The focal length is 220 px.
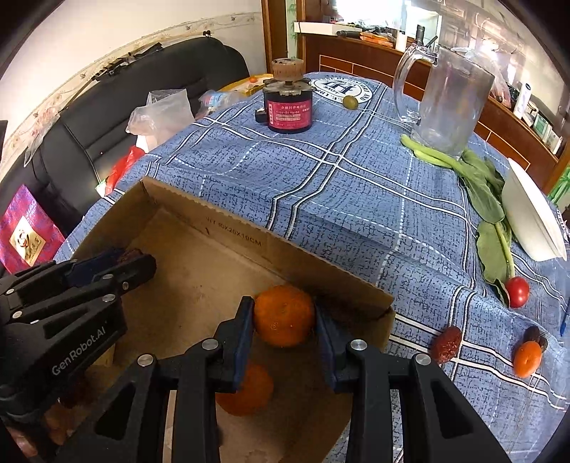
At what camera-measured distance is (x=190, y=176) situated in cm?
17.9

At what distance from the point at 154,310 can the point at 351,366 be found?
132mm

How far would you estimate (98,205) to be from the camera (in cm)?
18.1

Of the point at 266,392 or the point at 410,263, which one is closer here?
the point at 266,392

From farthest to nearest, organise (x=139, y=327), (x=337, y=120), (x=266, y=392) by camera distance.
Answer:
(x=337, y=120) → (x=139, y=327) → (x=266, y=392)

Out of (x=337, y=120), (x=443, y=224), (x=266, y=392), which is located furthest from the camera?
(x=337, y=120)

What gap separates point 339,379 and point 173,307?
11.7cm

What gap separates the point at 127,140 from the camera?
65.3 cm

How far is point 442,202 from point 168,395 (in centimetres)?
25.2

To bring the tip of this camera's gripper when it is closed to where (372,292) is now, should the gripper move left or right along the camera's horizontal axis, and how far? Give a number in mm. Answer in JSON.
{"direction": "right", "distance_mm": 43}

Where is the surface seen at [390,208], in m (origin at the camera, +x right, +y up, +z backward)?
(0.092, 0.032, -0.167)

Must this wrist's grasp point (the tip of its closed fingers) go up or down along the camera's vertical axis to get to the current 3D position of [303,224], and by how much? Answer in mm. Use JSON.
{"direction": "up", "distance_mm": 51}

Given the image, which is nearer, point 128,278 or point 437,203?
point 128,278

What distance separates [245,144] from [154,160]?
4.32 inches

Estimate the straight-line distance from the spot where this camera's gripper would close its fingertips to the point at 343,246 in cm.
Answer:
6.0

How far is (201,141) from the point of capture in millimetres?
222

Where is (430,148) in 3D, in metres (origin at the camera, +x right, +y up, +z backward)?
(0.181, 0.118, -0.201)

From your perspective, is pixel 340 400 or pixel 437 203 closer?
pixel 340 400

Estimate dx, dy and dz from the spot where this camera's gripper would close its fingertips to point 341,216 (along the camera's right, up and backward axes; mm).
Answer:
(40, 56, -14)

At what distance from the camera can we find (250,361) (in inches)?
4.54

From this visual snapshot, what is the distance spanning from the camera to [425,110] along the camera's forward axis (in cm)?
18.7

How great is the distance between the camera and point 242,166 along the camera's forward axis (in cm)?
20.2

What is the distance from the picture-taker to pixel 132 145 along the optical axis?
2.232ft

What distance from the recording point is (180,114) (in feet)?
1.673

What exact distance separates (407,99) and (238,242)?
42.7 cm

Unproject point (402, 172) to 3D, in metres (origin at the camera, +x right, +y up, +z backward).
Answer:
(0.127, 0.077, -0.197)

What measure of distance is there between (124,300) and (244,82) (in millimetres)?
1122
